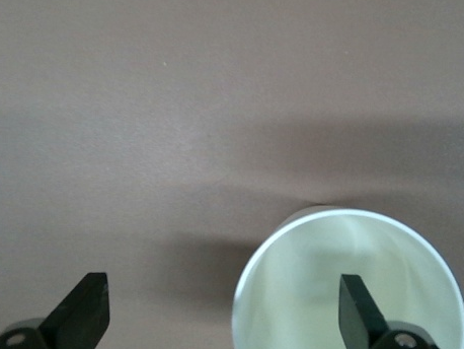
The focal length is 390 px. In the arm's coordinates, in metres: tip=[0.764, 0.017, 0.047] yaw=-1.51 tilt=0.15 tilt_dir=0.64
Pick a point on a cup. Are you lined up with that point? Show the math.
Cup: pixel (289, 343)
Spot straight below the gripper: (237, 264)
Error right in the image ≈ 0.027 m
Error up in the image ≈ -0.029 m
Image right, in the arm's axes = (cos(yaw), sin(yaw)) = (cos(-1.51), sin(-1.51)) = (0.061, -0.998)
Image up, in the arm's axes = (-sin(yaw), cos(yaw)) = (0.998, 0.061)
Move = error right × image right + error up × image up = 0.027 × (0.061, -0.998) + (-0.029) × (0.998, 0.061) = (-0.027, -0.029) m
Goal = tip + move = (0.764, 0.017) + (-0.027, -0.029) = (0.737, -0.012) m
Distance to move = √((-0.027)² + (-0.029)²) = 0.040 m
Lined up (within 0.02 m)? 0.040 ≥ 0.02, so no
